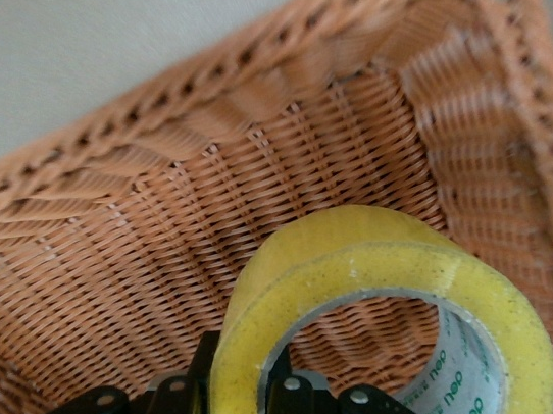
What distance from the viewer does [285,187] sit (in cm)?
20.0

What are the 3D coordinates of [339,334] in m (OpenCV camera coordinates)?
(0.037, 0.077, 0.238)

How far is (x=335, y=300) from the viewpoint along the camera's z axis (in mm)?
117

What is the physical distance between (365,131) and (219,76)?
8.9cm

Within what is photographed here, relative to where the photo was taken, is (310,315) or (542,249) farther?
(542,249)

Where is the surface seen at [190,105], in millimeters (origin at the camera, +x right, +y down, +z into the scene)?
(-29, -34, 130)

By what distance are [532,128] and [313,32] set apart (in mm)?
84

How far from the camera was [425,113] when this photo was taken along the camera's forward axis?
0.593ft

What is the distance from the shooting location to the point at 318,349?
24.2 centimetres

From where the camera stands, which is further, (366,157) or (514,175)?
(366,157)

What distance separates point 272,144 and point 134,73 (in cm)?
7.3

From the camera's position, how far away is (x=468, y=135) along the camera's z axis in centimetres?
16.7

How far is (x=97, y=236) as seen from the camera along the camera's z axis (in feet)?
0.68

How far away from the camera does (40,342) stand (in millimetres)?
231

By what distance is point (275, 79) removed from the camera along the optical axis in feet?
0.46

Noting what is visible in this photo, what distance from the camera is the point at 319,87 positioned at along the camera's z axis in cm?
17.4

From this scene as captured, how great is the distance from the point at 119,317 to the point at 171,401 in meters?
0.13

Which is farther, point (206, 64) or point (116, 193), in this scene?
point (116, 193)

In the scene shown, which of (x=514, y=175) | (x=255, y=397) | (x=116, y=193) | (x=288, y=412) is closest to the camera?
(x=288, y=412)

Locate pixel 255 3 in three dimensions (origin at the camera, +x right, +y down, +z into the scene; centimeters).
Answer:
(-0.9, -9.0, 17.3)

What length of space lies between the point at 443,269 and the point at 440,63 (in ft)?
0.29

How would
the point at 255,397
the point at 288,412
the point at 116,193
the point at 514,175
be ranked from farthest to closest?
the point at 116,193 > the point at 514,175 > the point at 255,397 > the point at 288,412

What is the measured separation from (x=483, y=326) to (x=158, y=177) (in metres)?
0.15
